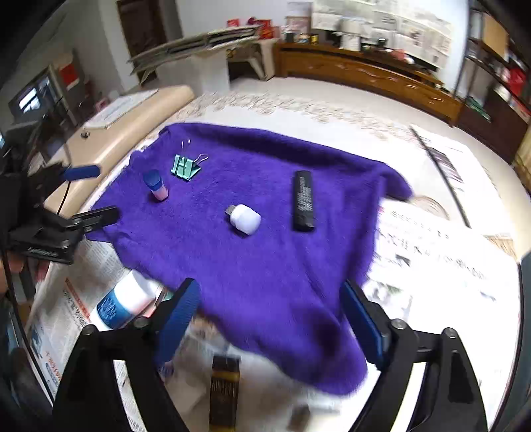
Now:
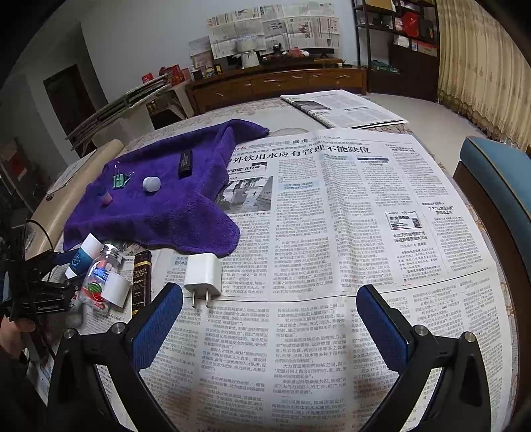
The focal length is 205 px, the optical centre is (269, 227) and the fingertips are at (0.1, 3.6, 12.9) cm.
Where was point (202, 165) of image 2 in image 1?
[331, 219]
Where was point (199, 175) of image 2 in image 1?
[326, 239]
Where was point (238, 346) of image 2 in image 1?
out of view
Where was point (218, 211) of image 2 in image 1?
[361, 362]
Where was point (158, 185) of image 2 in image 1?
[256, 226]
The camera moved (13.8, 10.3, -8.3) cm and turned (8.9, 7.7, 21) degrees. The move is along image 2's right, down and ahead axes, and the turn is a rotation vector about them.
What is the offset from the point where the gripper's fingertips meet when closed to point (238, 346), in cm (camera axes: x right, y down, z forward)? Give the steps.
In image 1: out of view, so can't triangulate
Depth ≈ 13.6 cm
Right of the camera ≈ -2.4 cm
Down from the camera ≈ 9.1 cm
Offset = (right, down, depth) - fingertips = (-2.4, 9.1, 13.6) - (0.1, 3.6, 12.9) = (-2.5, 5.5, 0.7) cm
Would closing now pinch that exact spot? no
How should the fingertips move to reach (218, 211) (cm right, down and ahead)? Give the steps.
In image 1: (361, 362)
Lens distortion: too large to triangulate
Depth ≈ 19.8 cm
Right of the camera ≈ -5.1 cm
Down from the camera ≈ -1.5 cm
Offset = (right, down, depth) - fingertips = (-5.1, -1.5, 19.8) - (0.1, 3.6, 12.9) = (-5.2, -5.1, 6.9) cm
Would closing now pinch that exact spot? no
